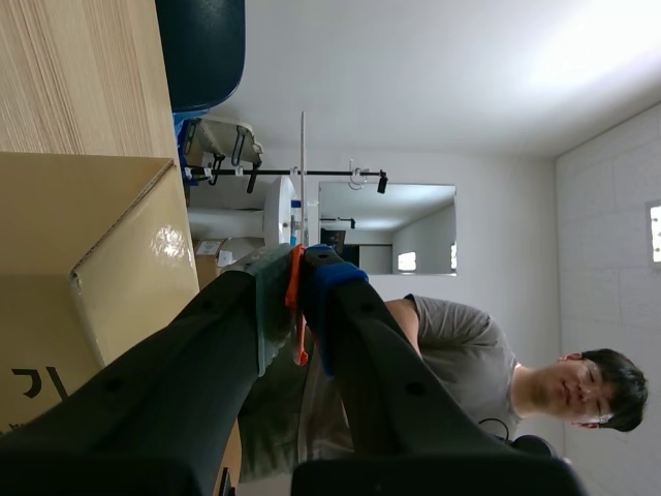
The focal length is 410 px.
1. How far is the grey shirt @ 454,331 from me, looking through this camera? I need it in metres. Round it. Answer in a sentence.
The grey shirt @ 454,331 has a depth from the camera of 0.91 metres.
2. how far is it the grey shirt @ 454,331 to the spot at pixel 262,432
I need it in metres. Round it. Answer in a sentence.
The Euclidean distance from the grey shirt @ 454,331 to the spot at pixel 262,432 measures 0.53 metres.
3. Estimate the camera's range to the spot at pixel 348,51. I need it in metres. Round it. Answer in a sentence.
In this image, the depth of the spot at pixel 348,51 is roughly 1.51 metres.
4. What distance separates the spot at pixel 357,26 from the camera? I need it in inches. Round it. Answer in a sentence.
The z-distance from the camera to the spot at pixel 357,26 is 54 inches.
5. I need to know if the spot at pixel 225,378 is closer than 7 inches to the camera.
yes
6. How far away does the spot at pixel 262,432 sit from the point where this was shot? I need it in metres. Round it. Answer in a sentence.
From the viewpoint of this photo, the spot at pixel 262,432 is 1.00 metres away.
